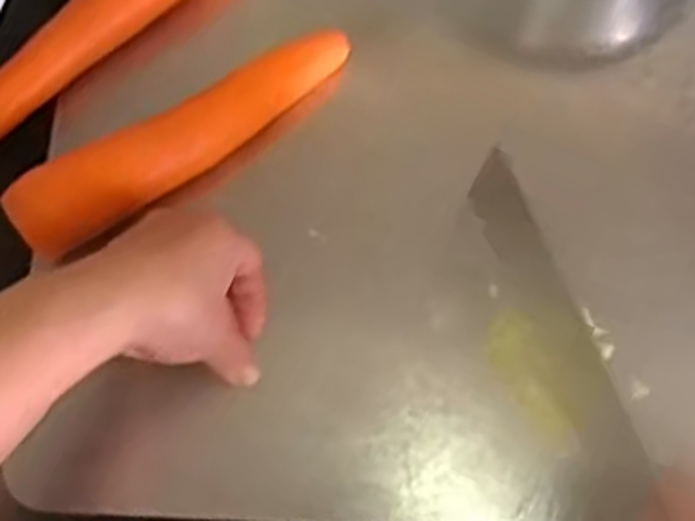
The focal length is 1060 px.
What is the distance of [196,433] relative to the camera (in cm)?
52.9

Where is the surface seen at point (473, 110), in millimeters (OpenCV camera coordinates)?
(68, -82, 569)

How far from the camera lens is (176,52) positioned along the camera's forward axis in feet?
1.857

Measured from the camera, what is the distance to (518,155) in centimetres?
56.3

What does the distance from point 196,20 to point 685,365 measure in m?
0.309

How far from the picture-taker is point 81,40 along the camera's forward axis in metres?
0.540

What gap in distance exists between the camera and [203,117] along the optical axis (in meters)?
0.524

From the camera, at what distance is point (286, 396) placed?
527 mm

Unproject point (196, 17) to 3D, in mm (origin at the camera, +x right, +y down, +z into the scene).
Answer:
(-82, -133, 566)

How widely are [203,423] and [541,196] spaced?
0.207m

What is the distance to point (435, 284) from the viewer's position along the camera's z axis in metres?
0.544

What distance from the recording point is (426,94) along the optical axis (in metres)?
0.569

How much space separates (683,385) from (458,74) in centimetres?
19.7

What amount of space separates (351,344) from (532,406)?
93 mm

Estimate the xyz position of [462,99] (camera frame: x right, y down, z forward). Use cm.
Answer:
(6.2, -8.8, 57.0)

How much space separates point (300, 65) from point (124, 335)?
0.190 metres

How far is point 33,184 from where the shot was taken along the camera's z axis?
1.638 ft

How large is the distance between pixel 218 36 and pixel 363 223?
0.132m
